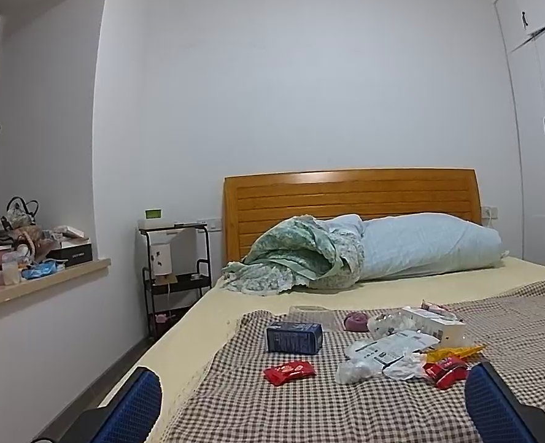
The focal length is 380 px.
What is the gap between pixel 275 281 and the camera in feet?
5.075

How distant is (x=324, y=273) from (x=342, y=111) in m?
1.337

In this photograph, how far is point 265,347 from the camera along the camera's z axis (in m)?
0.901

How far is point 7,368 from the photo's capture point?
994mm

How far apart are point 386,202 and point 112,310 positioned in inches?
69.51

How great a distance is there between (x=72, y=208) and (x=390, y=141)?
6.489ft

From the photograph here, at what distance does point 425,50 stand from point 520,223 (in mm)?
1463

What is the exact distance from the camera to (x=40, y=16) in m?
1.758

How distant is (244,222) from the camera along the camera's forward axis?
236.9 centimetres

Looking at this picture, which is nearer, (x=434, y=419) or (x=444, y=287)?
(x=434, y=419)

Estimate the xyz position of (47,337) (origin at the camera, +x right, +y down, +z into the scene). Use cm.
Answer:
(-91.0, 42.6, 126.9)

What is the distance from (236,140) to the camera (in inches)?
96.27

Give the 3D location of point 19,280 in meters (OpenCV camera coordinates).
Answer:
(-0.940, 0.183, 1.159)

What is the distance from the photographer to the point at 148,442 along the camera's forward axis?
496mm

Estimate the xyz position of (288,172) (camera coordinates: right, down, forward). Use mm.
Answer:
(100, -314, 2401)

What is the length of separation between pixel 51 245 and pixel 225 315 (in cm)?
91.9

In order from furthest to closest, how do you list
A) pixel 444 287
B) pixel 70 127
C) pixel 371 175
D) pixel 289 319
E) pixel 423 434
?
pixel 371 175 → pixel 70 127 → pixel 444 287 → pixel 289 319 → pixel 423 434

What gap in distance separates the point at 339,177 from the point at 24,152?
1.906m

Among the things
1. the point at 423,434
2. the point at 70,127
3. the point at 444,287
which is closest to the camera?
the point at 423,434

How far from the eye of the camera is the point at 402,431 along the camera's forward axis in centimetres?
47.5

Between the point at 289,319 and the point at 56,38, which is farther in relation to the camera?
the point at 56,38

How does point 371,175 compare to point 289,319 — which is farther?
point 371,175

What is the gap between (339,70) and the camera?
2.428 m
